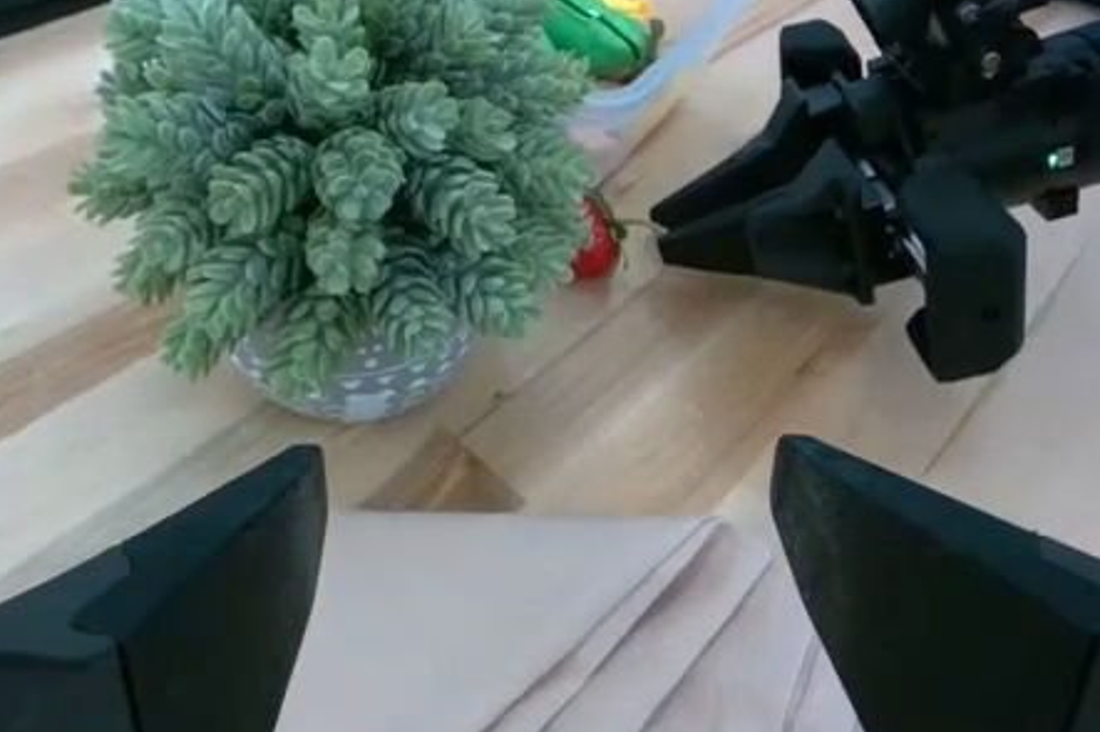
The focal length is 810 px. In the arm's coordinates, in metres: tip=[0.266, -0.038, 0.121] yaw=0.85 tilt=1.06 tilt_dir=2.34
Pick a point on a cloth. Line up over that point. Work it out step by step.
Cloth: pixel (490, 624)
Spot straight below the gripper: (452, 711)
Gap right in the picture ≈ 0.009 m
Gap up in the picture ≈ 0.022 m
Picture right, in the arm's axes = (cos(yaw), sin(yaw)) = (cos(0.85), sin(0.85)) = (0.660, 0.751)
Picture up, in the arm's axes = (-sin(yaw), cos(yaw)) = (-0.751, 0.660)
Move = gap right × picture right + gap up × picture up = 0.009 × (0.660, 0.751) + 0.022 × (-0.751, 0.660) = (-0.011, 0.021) m
Target = tip + move = (0.266, -0.038) + (-0.011, 0.021) = (0.255, -0.017) m
Distance to move = √((-0.011)² + 0.021²) = 0.024 m
Already lined up (within 0.02 m)? 0.024 ≥ 0.02, so no
